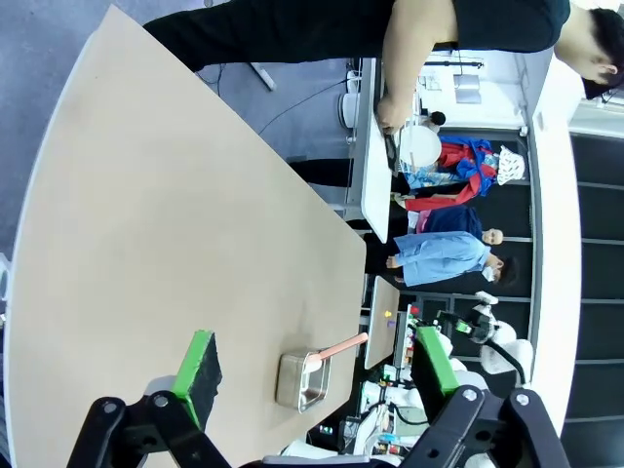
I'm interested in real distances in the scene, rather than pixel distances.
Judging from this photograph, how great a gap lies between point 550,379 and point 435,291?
6.407 feet

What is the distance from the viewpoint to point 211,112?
1.439 feet

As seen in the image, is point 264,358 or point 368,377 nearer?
point 264,358

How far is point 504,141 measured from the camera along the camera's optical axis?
4100 mm

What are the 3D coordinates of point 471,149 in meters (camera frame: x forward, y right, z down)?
(1.973, 0.982, -0.549)

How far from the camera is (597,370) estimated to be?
3.106 meters

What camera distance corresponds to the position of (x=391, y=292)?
2.629m

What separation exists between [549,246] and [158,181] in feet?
14.499

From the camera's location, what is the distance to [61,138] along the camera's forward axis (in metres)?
0.243

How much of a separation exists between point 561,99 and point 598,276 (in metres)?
2.161

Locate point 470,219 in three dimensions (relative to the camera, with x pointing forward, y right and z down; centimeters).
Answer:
(281.0, 135.7, -16.6)

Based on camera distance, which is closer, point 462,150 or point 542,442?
point 542,442

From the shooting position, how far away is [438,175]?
79.62 inches

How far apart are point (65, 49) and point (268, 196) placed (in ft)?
3.224

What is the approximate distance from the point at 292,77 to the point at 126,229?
98.93 inches

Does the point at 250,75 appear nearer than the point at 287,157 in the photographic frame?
Yes

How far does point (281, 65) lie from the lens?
2321 mm

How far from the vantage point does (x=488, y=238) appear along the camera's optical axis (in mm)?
2743

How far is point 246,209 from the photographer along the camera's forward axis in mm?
540

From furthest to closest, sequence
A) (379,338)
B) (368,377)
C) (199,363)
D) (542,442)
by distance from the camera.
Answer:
1. (379,338)
2. (368,377)
3. (199,363)
4. (542,442)

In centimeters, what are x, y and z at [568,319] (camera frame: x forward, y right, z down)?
(338.8, 309.8, 96.1)

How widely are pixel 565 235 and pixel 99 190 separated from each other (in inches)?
180.76

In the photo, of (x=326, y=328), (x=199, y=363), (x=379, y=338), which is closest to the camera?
(x=199, y=363)
